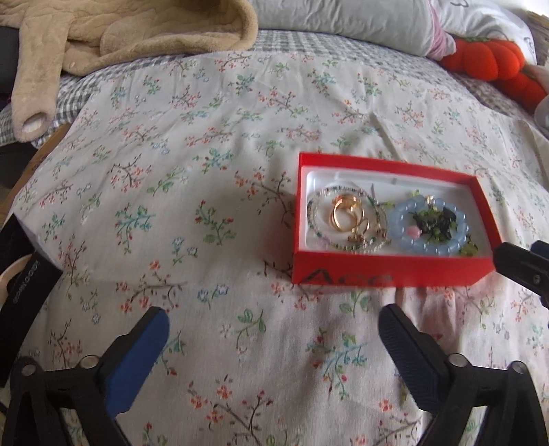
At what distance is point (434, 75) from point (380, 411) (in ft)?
2.098

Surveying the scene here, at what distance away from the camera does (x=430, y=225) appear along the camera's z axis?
17.8cm

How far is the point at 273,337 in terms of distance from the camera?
0.173 m

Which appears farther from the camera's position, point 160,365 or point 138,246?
point 138,246

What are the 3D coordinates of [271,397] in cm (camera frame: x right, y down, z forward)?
(-0.3, 11.5, 14.8)

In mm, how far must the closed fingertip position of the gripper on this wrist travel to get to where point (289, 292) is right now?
66

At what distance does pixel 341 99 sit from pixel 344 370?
36.8 cm

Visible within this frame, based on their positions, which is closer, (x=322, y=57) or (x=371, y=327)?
(x=371, y=327)

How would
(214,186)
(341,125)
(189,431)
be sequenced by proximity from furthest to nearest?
(341,125)
(214,186)
(189,431)

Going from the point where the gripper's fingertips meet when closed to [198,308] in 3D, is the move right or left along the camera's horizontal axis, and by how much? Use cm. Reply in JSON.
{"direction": "left", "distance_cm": 5.8}

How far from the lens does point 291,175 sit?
25.5cm

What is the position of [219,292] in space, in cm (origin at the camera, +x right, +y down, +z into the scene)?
(-4.3, 4.7, 18.6)

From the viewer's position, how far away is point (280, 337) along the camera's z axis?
17.4 cm

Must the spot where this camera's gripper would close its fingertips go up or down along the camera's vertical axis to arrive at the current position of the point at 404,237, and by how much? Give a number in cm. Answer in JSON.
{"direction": "up", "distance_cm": 3.0}

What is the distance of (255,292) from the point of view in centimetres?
18.8

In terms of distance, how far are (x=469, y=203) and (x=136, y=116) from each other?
0.483m

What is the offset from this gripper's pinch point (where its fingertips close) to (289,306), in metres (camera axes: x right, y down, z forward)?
(0.011, 0.023, 0.057)

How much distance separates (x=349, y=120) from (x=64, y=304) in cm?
43.0

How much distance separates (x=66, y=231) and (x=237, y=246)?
207 millimetres

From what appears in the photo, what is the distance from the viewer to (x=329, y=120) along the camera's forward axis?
1.130 ft

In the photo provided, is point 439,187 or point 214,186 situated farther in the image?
point 214,186

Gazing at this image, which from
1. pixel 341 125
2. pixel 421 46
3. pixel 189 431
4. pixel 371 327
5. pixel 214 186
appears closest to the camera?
pixel 189 431

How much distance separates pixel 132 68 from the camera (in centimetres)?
39.1

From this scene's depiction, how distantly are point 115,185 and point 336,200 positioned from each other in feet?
0.776

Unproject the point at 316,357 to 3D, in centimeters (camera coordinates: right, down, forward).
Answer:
(3.0, 9.1, 16.6)

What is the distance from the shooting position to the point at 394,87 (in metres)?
0.354

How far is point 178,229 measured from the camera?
0.218m
